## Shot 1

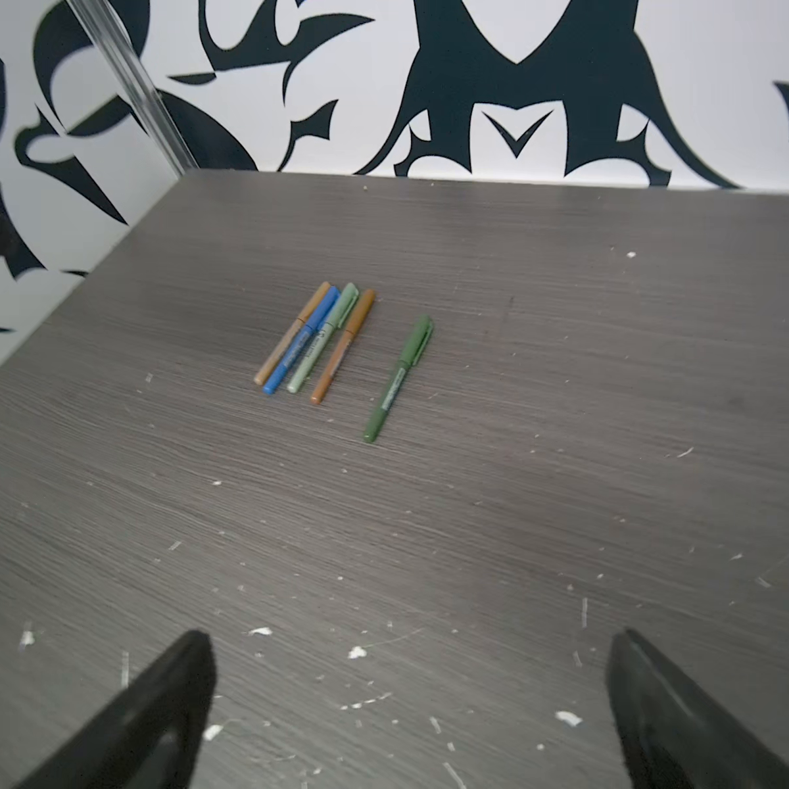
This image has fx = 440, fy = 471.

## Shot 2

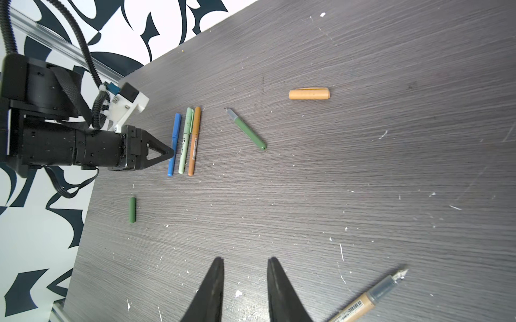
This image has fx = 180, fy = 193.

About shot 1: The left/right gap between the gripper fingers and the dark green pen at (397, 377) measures 1 centimeter to the left.
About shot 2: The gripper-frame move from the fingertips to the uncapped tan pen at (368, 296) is 13 centimeters to the right, 11 centimeters down and 4 centimeters forward.
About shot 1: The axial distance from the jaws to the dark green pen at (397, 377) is 32 centimeters.
